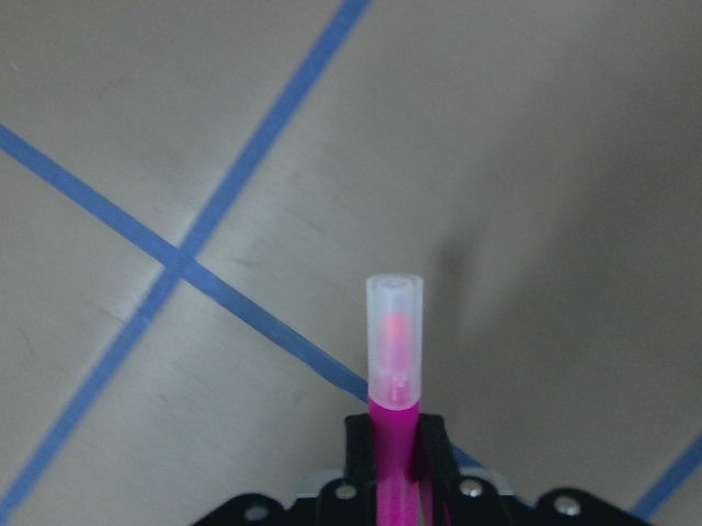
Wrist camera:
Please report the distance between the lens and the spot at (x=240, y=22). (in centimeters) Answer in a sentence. From the look of it, the spot at (x=240, y=22) is 21.8 cm from the camera.
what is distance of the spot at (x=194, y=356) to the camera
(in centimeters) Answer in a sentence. The spot at (x=194, y=356) lies at roughly 23.8 cm from the camera.
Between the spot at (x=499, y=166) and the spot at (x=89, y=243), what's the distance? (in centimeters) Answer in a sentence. The spot at (x=499, y=166) and the spot at (x=89, y=243) sit about 18.8 cm from each other.
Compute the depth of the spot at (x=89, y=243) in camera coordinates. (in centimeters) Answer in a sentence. Relative to the camera, the spot at (x=89, y=243) sits at a depth of 23.5 cm.
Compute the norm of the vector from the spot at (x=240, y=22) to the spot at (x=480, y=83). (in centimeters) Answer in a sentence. Between the spot at (x=240, y=22) and the spot at (x=480, y=83), the distance is 10.5 cm.
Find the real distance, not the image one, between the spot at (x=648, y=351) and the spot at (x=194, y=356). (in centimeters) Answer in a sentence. The segment joining the spot at (x=648, y=351) and the spot at (x=194, y=356) has a length of 20.3 cm.
